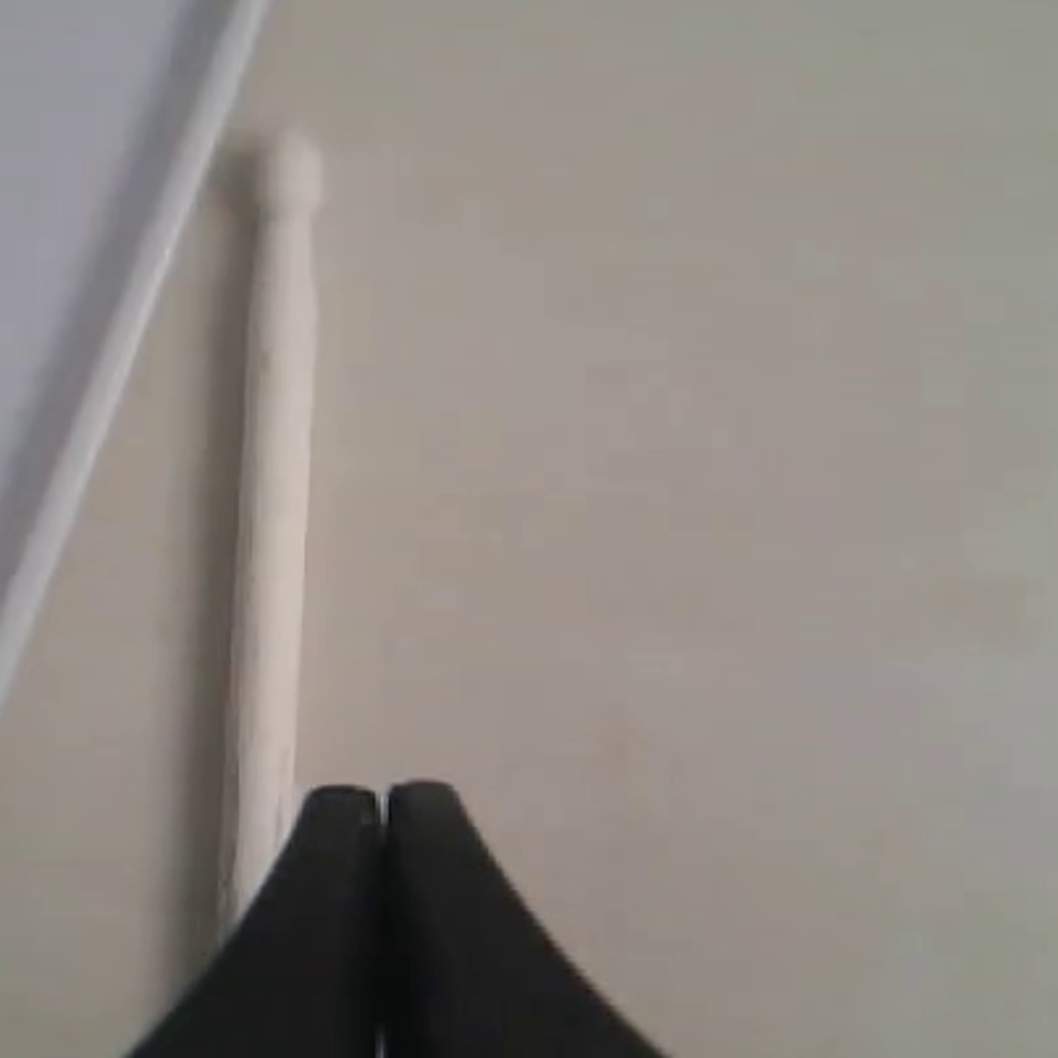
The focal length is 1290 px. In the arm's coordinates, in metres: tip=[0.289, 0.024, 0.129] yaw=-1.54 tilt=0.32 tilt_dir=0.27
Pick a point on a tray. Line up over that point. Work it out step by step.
Tray: at (103, 416)
Where the gripper would land: (420, 658)
Error right in the picture ≈ -0.066 m
Error up in the picture ≈ 0.047 m
Picture right, in the arm's axes = (cos(yaw), sin(yaw)) = (cos(-1.54), sin(-1.54)) = (0.031, -1.000)
Picture up, in the arm's axes = (-sin(yaw), cos(yaw)) = (1.000, 0.031)
Move = error right × picture right + error up × picture up = -0.066 × (0.031, -1.000) + 0.047 × (1.000, 0.031) = (0.045, 0.067) m
Goal = tip + move = (0.289, 0.024) + (0.045, 0.067) = (0.334, 0.091) m
Distance to move = √(0.045² + 0.067²) = 0.081 m
Lined up before moving (within 0.02 m)? 0.081 ≥ 0.02, so no
